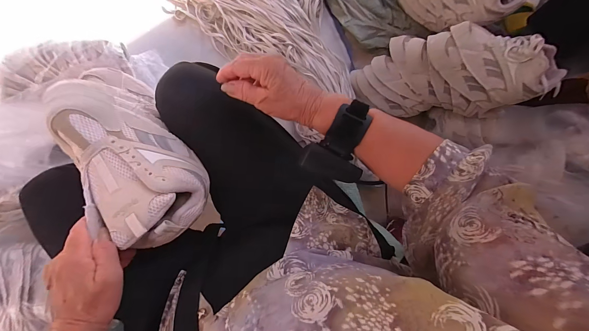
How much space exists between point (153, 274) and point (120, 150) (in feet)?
0.61

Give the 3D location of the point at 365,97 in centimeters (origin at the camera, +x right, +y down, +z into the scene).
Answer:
(21.2, -20.4, 78.2)

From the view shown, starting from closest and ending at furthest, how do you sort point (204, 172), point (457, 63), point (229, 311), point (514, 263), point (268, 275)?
point (514, 263), point (229, 311), point (268, 275), point (204, 172), point (457, 63)

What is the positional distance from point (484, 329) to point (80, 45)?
81.0 centimetres

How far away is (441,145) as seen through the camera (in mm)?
259

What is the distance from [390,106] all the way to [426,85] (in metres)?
0.12

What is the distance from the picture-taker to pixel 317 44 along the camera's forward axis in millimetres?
733

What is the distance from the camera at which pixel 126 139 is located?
12.05 inches

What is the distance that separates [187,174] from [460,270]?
0.28m

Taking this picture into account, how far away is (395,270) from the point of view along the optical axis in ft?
1.00

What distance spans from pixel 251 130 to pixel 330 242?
19.1cm

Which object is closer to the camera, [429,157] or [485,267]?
[485,267]

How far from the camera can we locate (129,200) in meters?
0.28

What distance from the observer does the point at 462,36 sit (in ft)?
1.86

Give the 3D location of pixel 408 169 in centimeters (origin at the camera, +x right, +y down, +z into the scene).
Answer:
(11.6, 0.5, 26.7)

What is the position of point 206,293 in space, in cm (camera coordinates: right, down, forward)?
(-9.6, 14.0, 28.5)

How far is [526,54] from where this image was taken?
0.51 meters

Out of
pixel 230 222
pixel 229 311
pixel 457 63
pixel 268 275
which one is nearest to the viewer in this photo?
pixel 229 311

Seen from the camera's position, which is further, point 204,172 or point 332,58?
point 332,58

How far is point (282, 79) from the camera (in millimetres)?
276

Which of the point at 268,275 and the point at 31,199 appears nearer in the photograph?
the point at 268,275

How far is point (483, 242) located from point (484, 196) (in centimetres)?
4.3

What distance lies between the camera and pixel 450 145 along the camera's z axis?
26.3 cm
